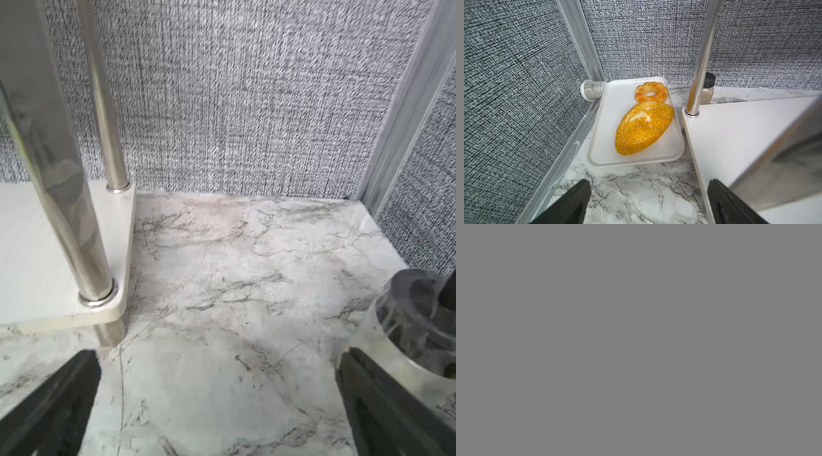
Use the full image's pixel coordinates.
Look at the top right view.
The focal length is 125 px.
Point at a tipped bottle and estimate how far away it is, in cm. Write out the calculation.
Pixel: (591, 90)
Edge pixels: (580, 90), (603, 91)
Size in the image = sqrt((603 - 580)**2 + (91 - 90)**2) = 23 px
Actual size ~ 7.5 cm
Depth = focal length * actual size / size in the image = 125 * 7.5 / 23 = 40.8 cm
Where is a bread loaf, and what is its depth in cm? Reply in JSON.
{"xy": [643, 127], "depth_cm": 26.4}
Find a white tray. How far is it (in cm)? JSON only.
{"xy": [599, 126], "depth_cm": 33.4}
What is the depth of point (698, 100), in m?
0.23
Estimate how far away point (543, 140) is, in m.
0.32
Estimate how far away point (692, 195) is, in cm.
21.9
